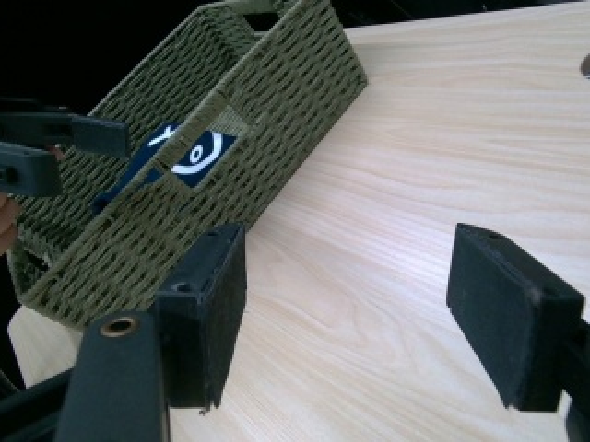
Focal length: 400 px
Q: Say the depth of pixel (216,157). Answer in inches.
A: 16.5 inches.
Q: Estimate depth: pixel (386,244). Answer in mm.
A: 312 millimetres.
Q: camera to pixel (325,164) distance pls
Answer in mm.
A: 407 millimetres.
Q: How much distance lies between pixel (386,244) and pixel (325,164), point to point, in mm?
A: 128 millimetres.
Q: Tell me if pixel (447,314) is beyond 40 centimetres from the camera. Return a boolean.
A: False
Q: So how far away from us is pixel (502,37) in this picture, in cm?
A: 38.6 centimetres.
